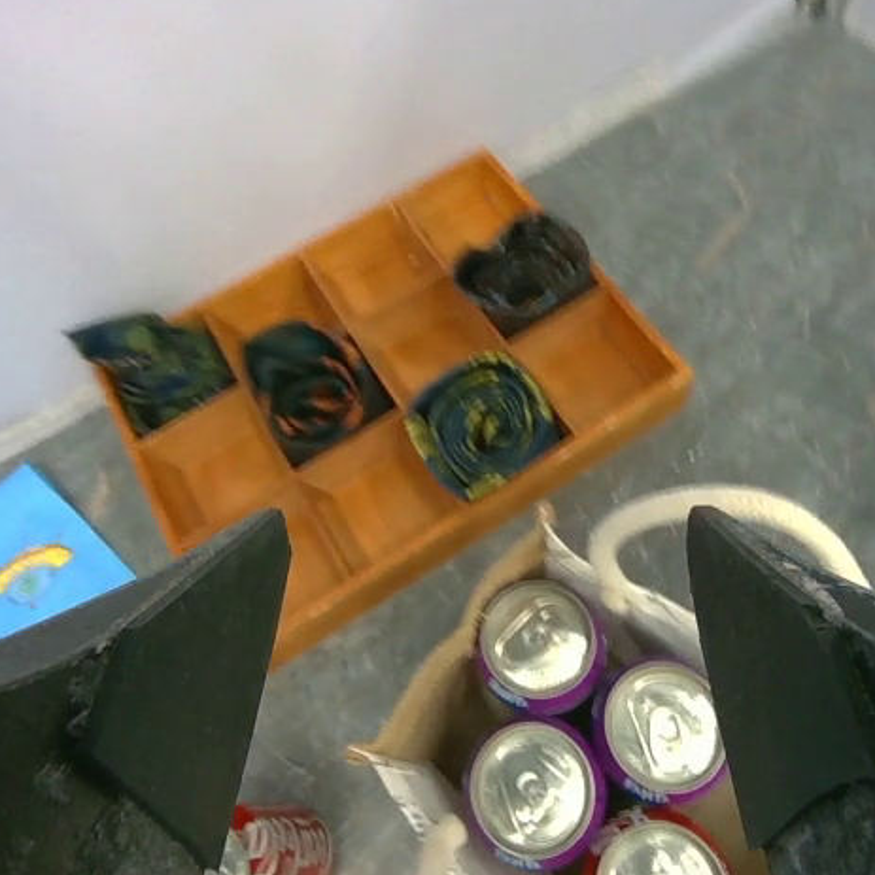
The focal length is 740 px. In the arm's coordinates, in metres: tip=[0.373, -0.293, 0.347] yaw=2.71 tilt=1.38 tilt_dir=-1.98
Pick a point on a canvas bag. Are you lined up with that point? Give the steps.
Canvas bag: at (443, 715)
Where the gripper would land if it went straight down: (543, 690)
Gap right in the image ~ -0.052 m
Gap up in the image ~ -0.006 m
Image right, in the arm's axes = (cos(yaw), sin(yaw)) = (cos(2.71), sin(2.71)) = (-0.908, 0.418)
Image up, in the arm's axes = (-sin(yaw), cos(yaw)) = (-0.418, -0.908)
Move = gap right * image right + gap up * image up = -0.052 * (-0.908, 0.418) + (-0.006) * (-0.418, -0.908) = (0.050, -0.016) m
New position = tip + move = (0.373, -0.293) + (0.050, -0.016) = (0.423, -0.309) m
Distance to move = sqrt(0.050**2 + (-0.016)**2) = 0.052 m
Lined up (within 0.02 m)? 0.052 >= 0.02, so no
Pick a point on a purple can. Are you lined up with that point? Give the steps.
Purple can: at (658, 743)
Where the gripper would land if it went straight down: (543, 690)
Gap right in the image ~ 0.050 m
Gap up in the image ~ -0.024 m
Image right, in the arm's axes = (cos(yaw), sin(yaw)) = (cos(2.71), sin(2.71)) = (-0.908, 0.418)
Image up, in the arm's axes = (-sin(yaw), cos(yaw)) = (-0.418, -0.908)
Move = gap right * image right + gap up * image up = 0.050 * (-0.908, 0.418) + (-0.024) * (-0.418, -0.908) = (-0.035, 0.043) m
New position = tip + move = (0.373, -0.293) + (-0.035, 0.043) = (0.338, -0.250) m
Distance to move = sqrt((-0.035)**2 + 0.043**2) = 0.055 m
Lined up (within 0.02 m)? 0.055 >= 0.02, so no
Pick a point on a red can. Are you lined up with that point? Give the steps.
Red can: at (276, 841)
Where the gripper would land if it went straight down: (543, 690)
Gap right in the image ~ -0.130 m
Gap up in the image ~ -0.062 m
Image right, in the arm's axes = (cos(yaw), sin(yaw)) = (cos(2.71), sin(2.71)) = (-0.908, 0.418)
Image up, in the arm's axes = (-sin(yaw), cos(yaw)) = (-0.418, -0.908)
Move = gap right * image right + gap up * image up = -0.130 * (-0.908, 0.418) + (-0.062) * (-0.418, -0.908) = (0.144, 0.002) m
New position = tip + move = (0.373, -0.293) + (0.144, 0.002) = (0.517, -0.291) m
Distance to move = sqrt(0.144**2 + 0.002**2) = 0.144 m
Lined up (within 0.02 m)? 0.144 >= 0.02, so no
